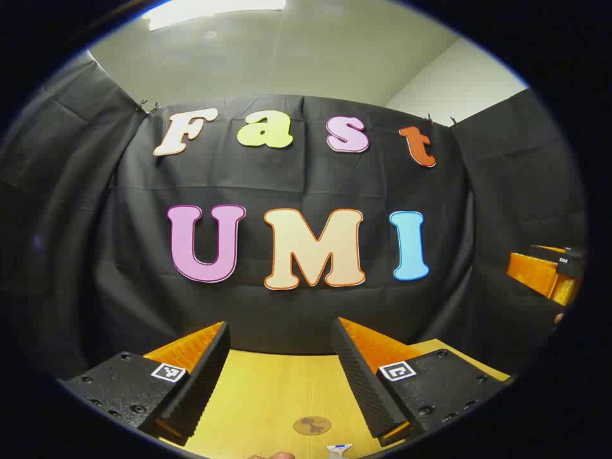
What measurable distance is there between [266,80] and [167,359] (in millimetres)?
2436

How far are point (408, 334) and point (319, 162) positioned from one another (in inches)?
34.61

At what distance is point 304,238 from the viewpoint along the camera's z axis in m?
0.68

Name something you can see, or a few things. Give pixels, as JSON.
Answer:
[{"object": "wooden desktop", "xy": [270, 396]}, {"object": "round brown coaster", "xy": [312, 426]}]

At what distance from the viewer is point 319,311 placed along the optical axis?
0.67m

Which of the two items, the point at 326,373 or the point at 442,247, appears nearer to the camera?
the point at 326,373

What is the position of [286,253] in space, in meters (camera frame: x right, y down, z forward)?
(-0.064, 0.090, 0.669)

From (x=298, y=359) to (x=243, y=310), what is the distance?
0.942 ft

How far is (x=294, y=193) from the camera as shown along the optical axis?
69.1 cm

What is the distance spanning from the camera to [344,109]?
30.33 inches

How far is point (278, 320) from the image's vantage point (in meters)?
0.64

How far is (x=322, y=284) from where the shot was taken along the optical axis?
2.205 feet

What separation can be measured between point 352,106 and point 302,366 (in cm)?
121.3

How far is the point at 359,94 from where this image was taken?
6.006ft

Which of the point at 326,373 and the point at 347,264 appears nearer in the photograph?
the point at 326,373

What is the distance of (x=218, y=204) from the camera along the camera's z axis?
0.65 m

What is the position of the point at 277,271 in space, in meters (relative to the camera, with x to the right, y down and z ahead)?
(-0.092, 0.157, 0.656)
